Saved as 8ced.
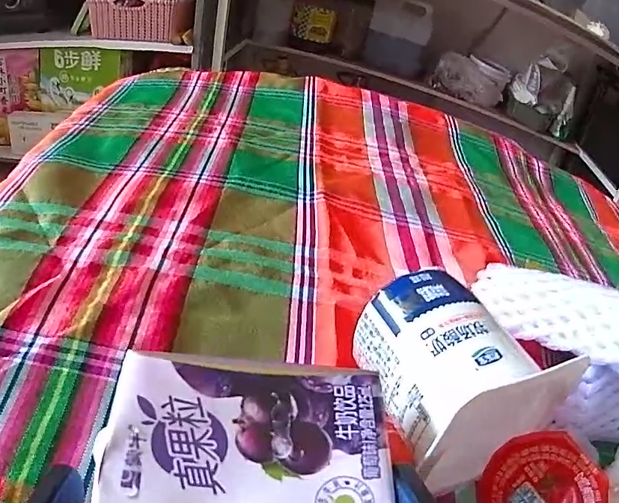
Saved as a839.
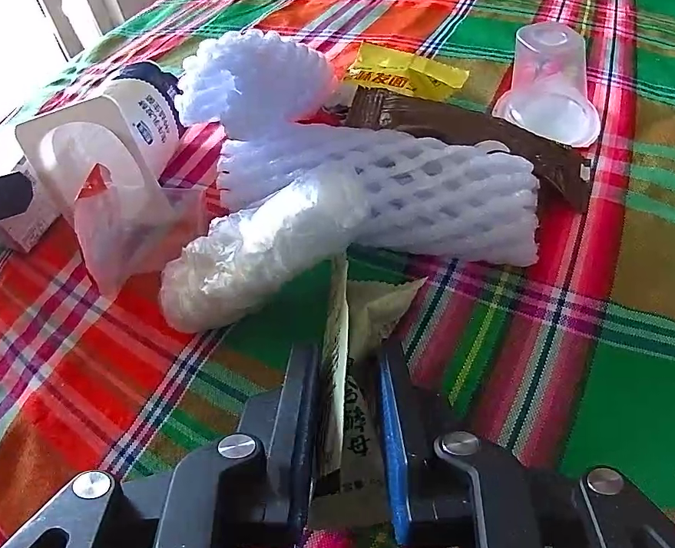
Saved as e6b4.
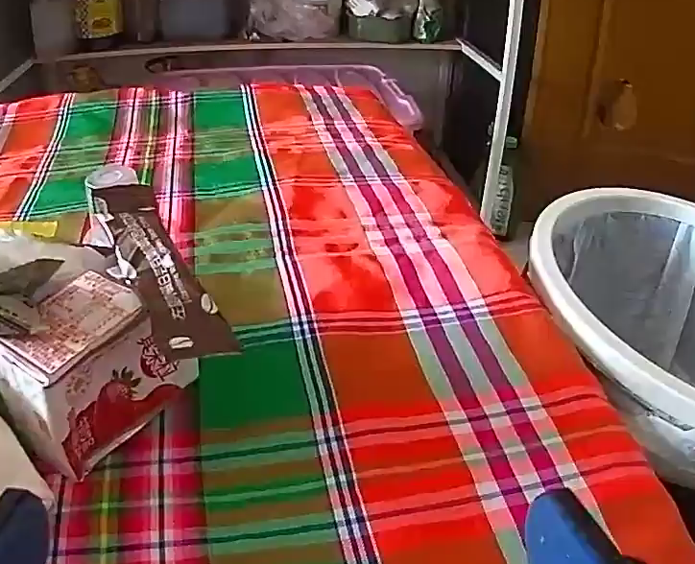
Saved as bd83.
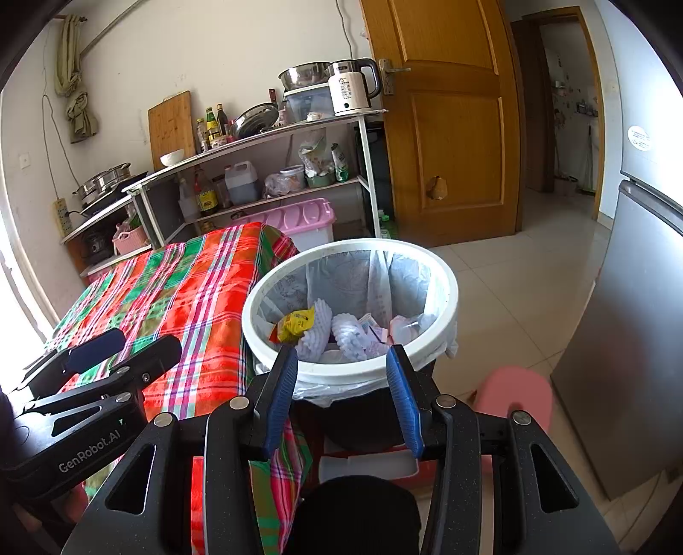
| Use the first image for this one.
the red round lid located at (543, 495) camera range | 12.1 cm. |
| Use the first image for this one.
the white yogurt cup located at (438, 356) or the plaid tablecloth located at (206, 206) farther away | The plaid tablecloth. |
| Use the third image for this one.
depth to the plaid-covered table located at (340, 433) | 21.2 cm. |
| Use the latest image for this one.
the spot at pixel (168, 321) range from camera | 29.3 cm. |
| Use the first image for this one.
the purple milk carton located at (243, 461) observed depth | 9.7 cm. |
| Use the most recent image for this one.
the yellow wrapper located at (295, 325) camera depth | 30.5 cm. |
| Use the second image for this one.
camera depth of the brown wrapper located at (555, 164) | 15.1 cm. |
